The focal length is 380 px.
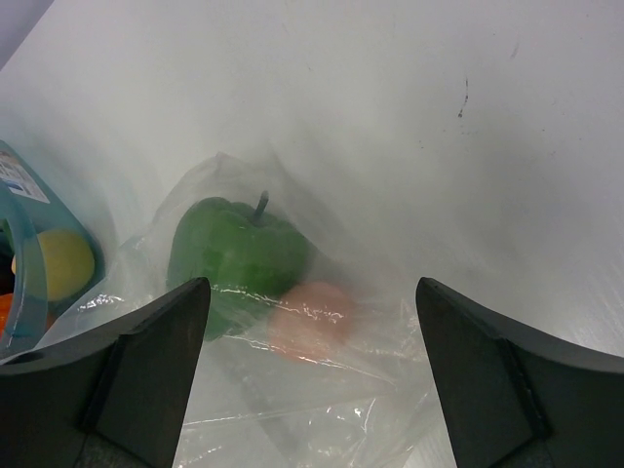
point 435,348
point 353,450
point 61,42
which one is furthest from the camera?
point 61,42

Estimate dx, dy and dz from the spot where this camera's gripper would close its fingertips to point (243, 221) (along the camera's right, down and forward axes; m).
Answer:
(-0.040, -0.029, 0.073)

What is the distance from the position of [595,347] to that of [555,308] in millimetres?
25

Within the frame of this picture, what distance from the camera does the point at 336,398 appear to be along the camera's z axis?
24.5cm

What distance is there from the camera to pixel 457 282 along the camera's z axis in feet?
0.722

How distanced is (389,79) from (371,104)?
0.019 m

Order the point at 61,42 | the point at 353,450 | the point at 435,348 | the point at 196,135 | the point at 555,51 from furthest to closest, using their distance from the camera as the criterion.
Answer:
1. the point at 61,42
2. the point at 196,135
3. the point at 353,450
4. the point at 555,51
5. the point at 435,348

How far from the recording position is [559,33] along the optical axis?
0.683 feet

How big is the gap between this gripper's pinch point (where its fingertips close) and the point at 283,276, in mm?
85

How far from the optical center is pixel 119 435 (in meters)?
0.083

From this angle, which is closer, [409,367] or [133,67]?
[409,367]

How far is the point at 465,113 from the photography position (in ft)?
0.744

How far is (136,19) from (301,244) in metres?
0.304

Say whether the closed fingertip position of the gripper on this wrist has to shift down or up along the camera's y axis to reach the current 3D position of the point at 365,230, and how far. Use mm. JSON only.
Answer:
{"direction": "up", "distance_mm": 24}

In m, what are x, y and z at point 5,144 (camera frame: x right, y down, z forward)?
(-0.348, -0.105, 0.423)

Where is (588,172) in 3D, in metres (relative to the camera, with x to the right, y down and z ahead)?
(0.142, -0.034, 0.196)

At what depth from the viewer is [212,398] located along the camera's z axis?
28.6cm

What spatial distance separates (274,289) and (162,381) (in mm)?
127

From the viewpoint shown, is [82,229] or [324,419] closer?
[324,419]

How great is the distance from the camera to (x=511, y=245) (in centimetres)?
20.9

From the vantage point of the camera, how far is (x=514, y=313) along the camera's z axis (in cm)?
20.5

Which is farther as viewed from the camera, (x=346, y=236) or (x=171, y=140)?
(x=171, y=140)

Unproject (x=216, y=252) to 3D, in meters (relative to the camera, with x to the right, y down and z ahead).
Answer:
(-0.056, 0.008, 0.218)

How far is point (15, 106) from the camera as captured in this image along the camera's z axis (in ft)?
1.538

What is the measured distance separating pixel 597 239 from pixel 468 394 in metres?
0.142

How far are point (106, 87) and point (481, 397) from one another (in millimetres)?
436

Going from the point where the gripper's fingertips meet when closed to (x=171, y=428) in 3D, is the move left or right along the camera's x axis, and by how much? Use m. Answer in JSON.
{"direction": "left", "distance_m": 0.041}
